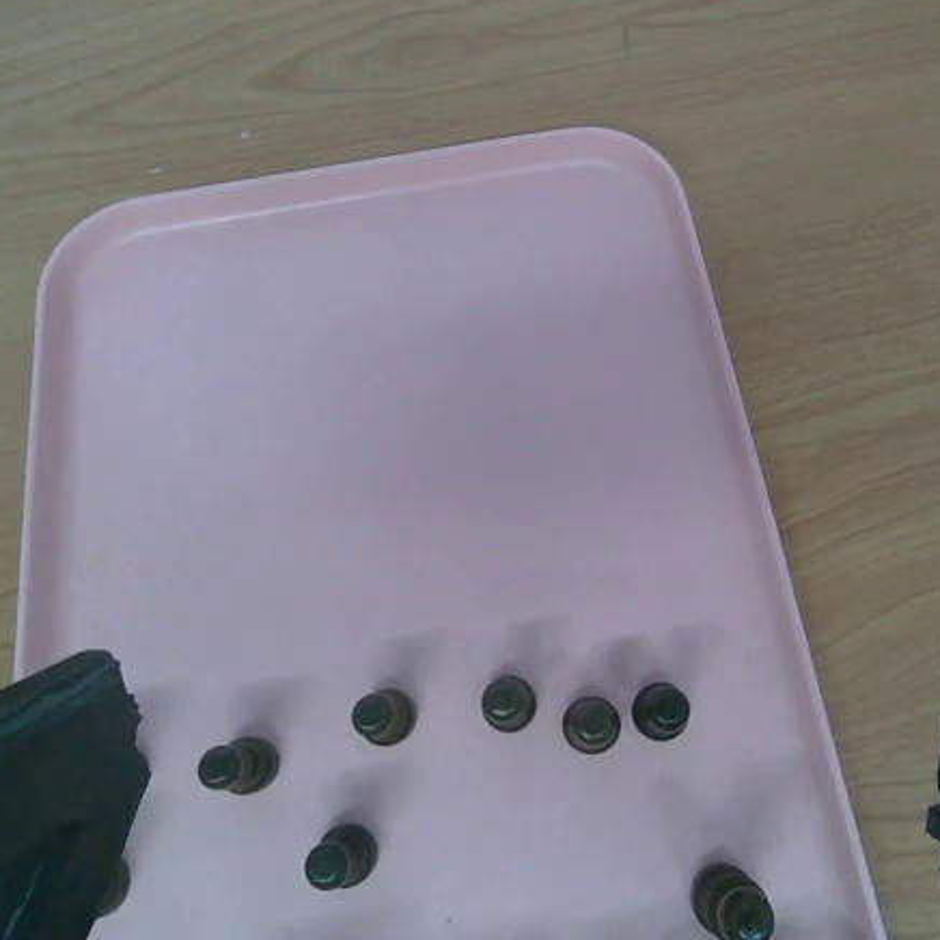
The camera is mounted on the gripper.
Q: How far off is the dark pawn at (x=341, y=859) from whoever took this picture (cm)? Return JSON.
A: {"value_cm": 20.9}
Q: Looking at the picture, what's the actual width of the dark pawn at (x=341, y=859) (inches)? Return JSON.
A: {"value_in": 0.6}
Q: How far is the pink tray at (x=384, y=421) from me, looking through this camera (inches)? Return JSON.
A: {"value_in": 10.7}
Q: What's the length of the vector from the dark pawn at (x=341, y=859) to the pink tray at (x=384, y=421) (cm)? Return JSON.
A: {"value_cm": 12.6}
